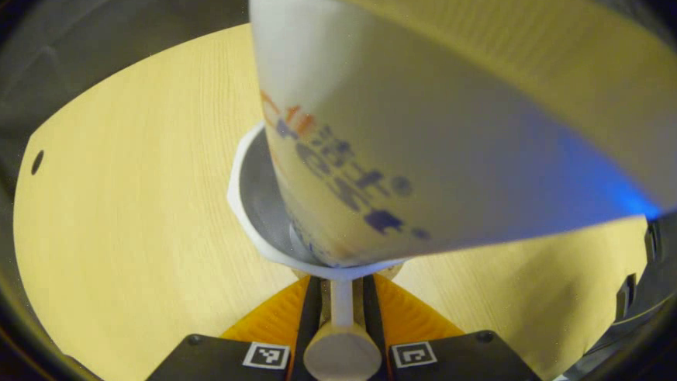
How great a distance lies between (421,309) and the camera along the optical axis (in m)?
0.096

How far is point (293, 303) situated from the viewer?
0.107 m

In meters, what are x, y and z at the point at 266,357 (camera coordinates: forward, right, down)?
(0.064, -0.024, 0.065)

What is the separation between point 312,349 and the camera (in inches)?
2.76

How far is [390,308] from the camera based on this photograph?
10.0 cm

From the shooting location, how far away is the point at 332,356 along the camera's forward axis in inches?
2.64

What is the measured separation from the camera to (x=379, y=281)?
12.5cm

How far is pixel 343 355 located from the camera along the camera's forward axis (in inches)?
2.64

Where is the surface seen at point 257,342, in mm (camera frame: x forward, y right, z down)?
(73, -30, 65)

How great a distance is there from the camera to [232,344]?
67mm

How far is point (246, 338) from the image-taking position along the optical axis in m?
0.076
